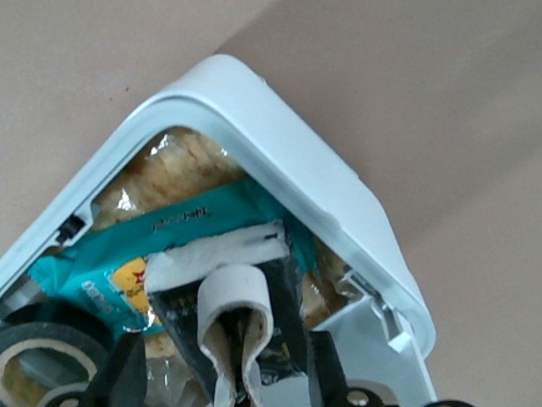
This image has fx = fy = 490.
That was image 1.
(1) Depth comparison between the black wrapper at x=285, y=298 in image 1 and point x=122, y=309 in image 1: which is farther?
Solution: Point x=122, y=309 in image 1
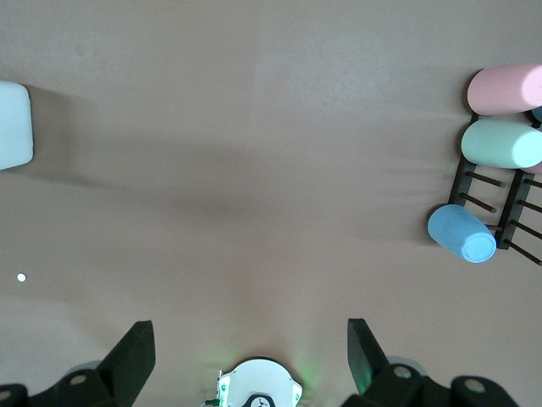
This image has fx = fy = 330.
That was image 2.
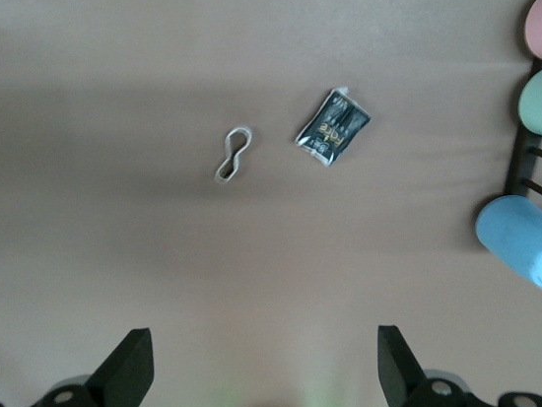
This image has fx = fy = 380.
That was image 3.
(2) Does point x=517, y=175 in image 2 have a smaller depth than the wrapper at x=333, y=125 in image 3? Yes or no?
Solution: No
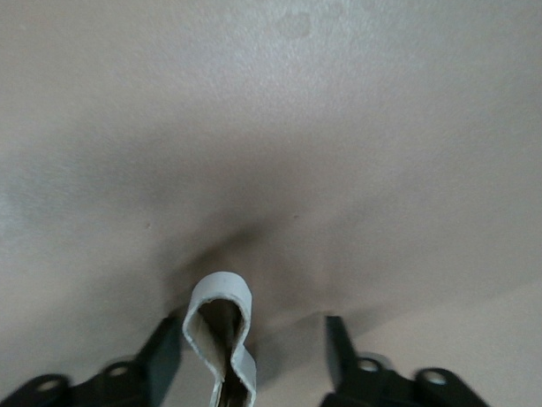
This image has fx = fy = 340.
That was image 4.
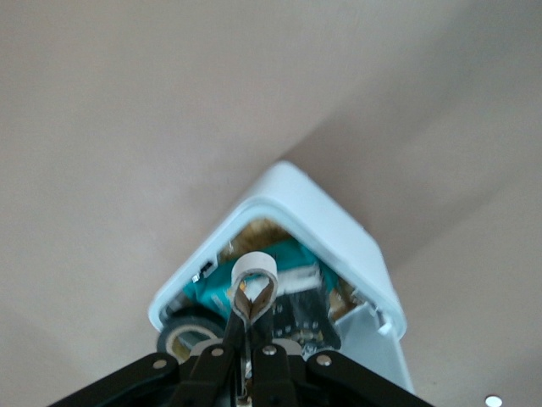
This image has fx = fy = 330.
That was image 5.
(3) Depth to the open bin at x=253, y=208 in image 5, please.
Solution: Approximately 20.6 centimeters
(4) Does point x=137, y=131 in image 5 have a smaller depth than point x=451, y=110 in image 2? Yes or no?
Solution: Yes
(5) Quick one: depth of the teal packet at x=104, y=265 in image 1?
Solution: Approximately 19.8 centimeters
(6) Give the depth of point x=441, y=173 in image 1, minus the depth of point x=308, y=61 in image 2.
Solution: -25.6 centimeters
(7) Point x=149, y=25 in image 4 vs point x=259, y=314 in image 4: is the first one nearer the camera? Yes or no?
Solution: Yes
